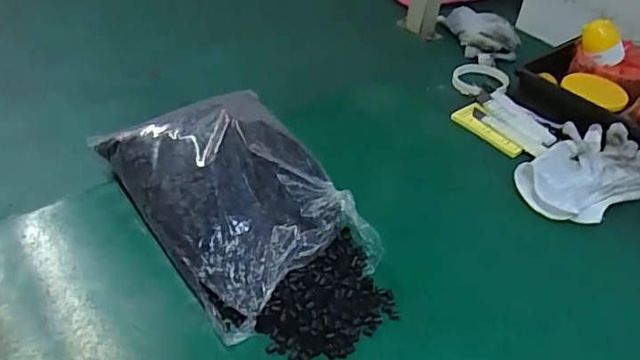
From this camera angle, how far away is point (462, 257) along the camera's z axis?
1.901 ft

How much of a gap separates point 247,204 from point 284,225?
0.047m

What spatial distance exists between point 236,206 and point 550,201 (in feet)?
1.195

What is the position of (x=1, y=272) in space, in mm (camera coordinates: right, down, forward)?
(-297, 86, 493)

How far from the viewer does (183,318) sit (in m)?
0.476

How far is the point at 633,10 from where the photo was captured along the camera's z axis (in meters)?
0.909

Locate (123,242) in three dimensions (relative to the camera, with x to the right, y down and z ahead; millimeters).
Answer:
(-203, 64, 546)

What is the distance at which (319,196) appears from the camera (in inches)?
20.15

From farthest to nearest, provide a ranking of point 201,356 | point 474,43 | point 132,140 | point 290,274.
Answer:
point 474,43
point 132,140
point 290,274
point 201,356

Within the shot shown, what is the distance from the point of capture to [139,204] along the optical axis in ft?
1.804

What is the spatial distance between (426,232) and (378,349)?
0.182m

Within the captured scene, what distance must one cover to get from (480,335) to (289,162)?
0.256 metres

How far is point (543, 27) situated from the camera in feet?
3.404

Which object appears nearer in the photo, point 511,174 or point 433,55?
point 511,174

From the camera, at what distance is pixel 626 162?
0.680m

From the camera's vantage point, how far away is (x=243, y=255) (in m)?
0.499

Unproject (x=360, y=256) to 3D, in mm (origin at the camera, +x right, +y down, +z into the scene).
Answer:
(41, 77, 533)

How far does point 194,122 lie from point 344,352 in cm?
29.3

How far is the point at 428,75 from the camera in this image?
852 mm

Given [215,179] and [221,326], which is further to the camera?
[215,179]

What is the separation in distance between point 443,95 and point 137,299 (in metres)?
0.548

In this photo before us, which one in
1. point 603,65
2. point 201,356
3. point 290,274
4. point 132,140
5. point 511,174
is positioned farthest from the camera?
point 603,65

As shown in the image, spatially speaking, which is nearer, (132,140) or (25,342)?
(25,342)
